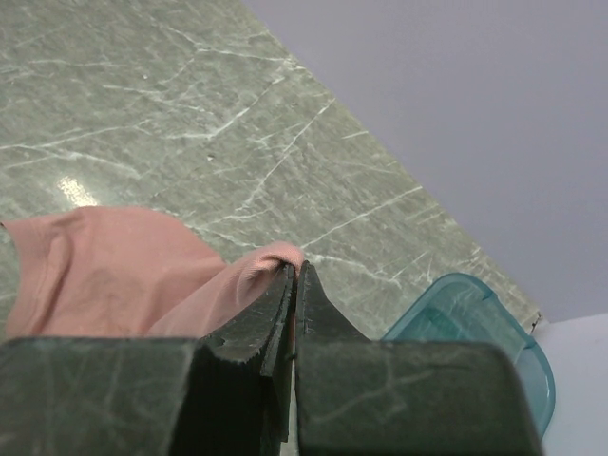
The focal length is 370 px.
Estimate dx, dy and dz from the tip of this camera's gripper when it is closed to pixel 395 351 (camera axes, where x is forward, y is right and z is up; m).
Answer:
(-0.116, 0.013, 0.007)

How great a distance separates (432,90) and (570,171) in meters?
0.234

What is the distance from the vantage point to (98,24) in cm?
61.4

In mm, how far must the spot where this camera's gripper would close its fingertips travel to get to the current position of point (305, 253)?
437

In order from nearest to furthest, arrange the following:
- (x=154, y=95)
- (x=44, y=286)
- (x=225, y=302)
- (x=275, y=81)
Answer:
(x=225, y=302) → (x=44, y=286) → (x=154, y=95) → (x=275, y=81)

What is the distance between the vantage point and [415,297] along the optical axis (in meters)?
0.623

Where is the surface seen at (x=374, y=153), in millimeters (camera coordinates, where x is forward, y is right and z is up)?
(713, 121, 139)

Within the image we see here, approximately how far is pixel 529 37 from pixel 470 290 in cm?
35.4

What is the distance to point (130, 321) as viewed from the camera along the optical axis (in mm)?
466

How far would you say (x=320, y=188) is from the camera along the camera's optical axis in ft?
2.102

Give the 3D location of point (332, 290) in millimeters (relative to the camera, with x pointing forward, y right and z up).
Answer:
(577, 32, -99)

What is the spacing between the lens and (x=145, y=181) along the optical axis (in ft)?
1.777

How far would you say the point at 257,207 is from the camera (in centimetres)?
58.7

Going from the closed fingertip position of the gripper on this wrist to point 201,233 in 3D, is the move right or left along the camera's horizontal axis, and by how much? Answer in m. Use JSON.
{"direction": "left", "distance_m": 0.153}

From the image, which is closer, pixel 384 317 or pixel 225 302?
pixel 225 302

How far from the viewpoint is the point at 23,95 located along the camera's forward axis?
52.9 centimetres

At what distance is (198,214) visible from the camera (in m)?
0.550

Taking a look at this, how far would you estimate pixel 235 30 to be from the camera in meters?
0.710

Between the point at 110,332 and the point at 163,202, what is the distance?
0.187m

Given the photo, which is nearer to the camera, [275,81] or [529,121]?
[529,121]

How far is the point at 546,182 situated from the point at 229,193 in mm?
484

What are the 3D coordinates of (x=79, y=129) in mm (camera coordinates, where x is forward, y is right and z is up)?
(537, -337, 140)

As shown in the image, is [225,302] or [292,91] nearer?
[225,302]

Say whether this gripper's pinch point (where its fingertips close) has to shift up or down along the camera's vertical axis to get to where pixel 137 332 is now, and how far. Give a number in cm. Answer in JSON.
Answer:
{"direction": "down", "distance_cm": 11.3}

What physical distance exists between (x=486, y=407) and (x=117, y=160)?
1.968 feet

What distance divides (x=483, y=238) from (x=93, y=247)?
645mm

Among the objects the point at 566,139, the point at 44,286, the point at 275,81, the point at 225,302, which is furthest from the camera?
the point at 275,81
